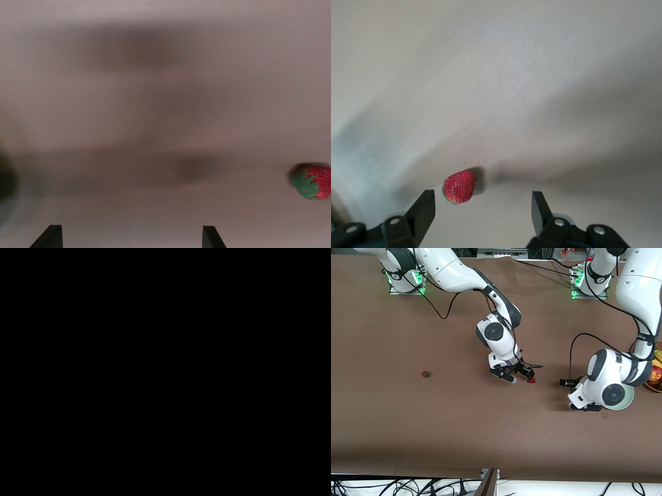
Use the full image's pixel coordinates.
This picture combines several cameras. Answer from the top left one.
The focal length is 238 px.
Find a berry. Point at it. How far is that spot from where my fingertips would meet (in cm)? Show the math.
Where the fingertips would meet: pixel (133, 230), depth ≈ 16.4 cm
Berry: pixel (316, 181), depth ≈ 21.7 cm
Ahead = object depth − fingertip depth = 21.7 − 16.4 = 5.3 cm
Right of the fingertips ≈ 16.5 cm
Down from the fingertips ≈ -2.5 cm
Straight-line distance = √(ahead² + right² + down²) = √(5.3² + 16.5² + (-2.5)²) = 17.5 cm
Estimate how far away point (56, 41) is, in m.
0.17
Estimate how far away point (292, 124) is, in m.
0.21
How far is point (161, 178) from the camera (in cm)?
22.5
